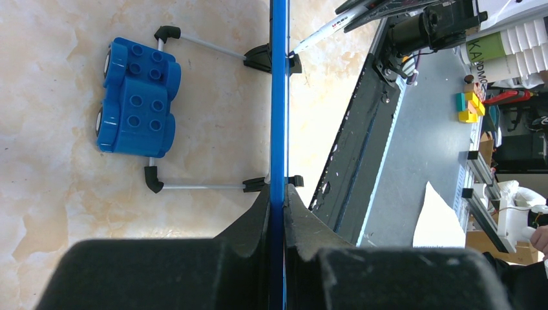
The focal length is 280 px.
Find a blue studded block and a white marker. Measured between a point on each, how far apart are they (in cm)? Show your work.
Blue studded block: pixel (141, 83), depth ≈ 22.1 cm
White marker: pixel (335, 25), depth ≈ 24.1 cm
Gap across the image ≈ 16.8 cm
Depth gap = 24.1 - 22.1 = 2.0 cm
Straight-line distance = sqrt(gap across the image^2 + depth gap^2) = sqrt(16.8^2 + 2.0^2) = 16.9 cm
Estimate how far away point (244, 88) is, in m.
0.327
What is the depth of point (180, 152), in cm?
27.4
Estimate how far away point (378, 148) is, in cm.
50.0
